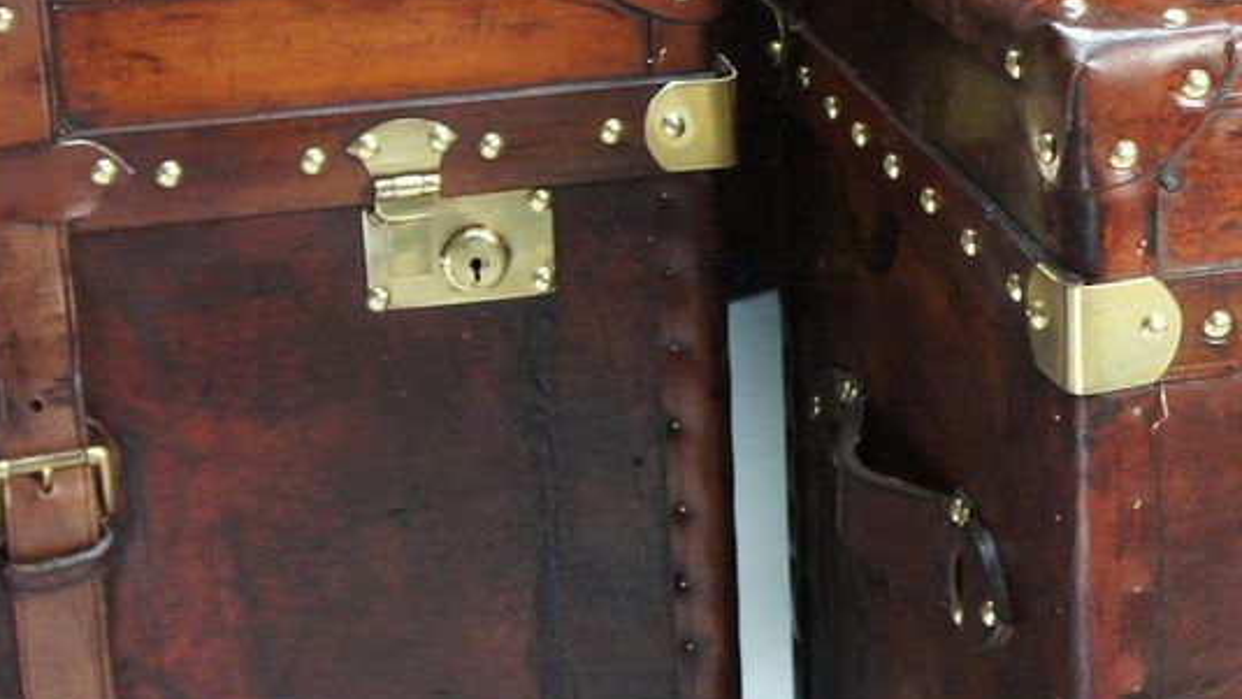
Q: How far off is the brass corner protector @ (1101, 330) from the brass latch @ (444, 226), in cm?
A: Around 32.7 cm, point to point.
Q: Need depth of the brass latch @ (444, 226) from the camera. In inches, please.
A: Roughly 74.6 in.
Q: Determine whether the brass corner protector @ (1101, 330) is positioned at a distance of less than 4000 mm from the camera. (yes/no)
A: yes
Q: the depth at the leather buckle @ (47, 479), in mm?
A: I'd estimate 1886 mm.
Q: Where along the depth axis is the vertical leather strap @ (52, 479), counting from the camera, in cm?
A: Roughly 188.6 cm from the viewpoint.
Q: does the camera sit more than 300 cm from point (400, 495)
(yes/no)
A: no
